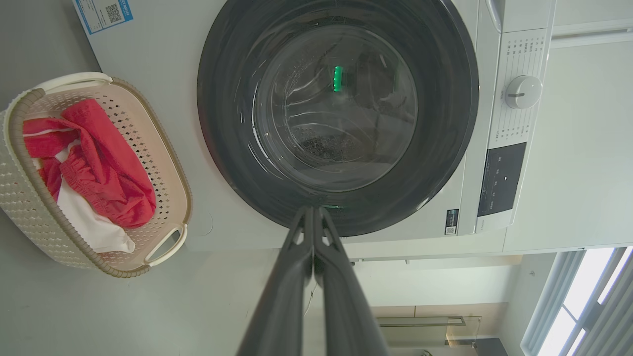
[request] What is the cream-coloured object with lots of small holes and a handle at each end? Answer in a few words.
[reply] A laundry basket
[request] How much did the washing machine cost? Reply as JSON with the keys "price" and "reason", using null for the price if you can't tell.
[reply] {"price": null, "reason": "I can't tell what the machine cost from this photo."}
[request] Range to the door @ (339, 113)?
[reply] Roughly 0.464 metres.
[request] If you stretched a string from the door @ (339, 113) straight to the point at (466, 118), how long would it be?
[reply] Roughly 0.214 metres.
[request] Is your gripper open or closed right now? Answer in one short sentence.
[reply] My gripper is closed, with its fingertips together.
